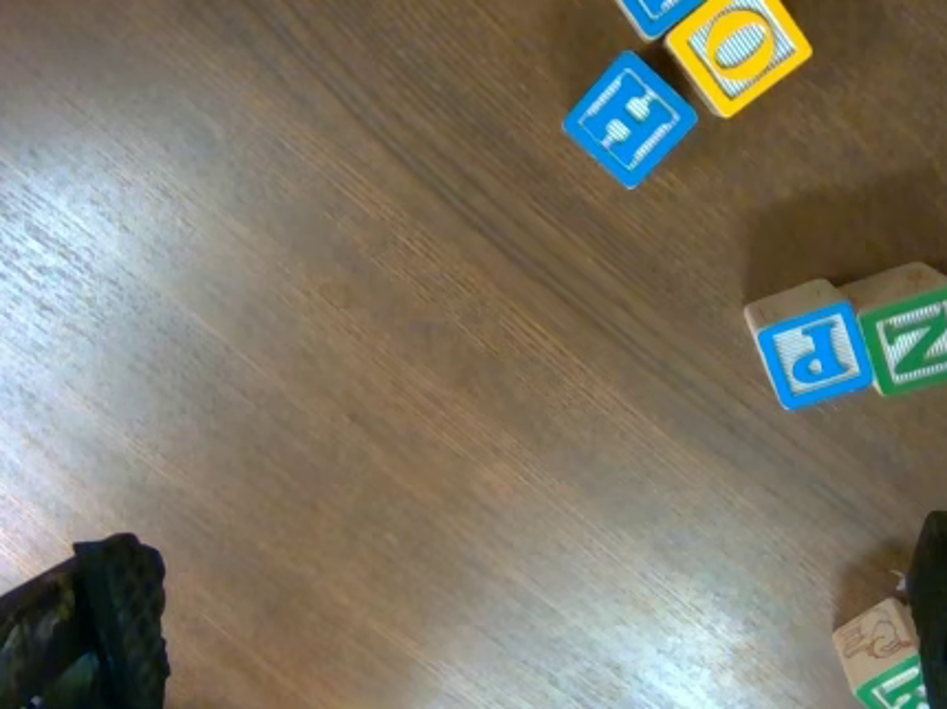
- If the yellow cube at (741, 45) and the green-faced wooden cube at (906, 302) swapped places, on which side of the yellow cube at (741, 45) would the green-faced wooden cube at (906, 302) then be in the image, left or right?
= left
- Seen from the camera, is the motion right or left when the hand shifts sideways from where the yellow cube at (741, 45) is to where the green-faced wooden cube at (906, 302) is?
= right
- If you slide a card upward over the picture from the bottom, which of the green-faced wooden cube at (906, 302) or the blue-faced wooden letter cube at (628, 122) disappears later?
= the blue-faced wooden letter cube
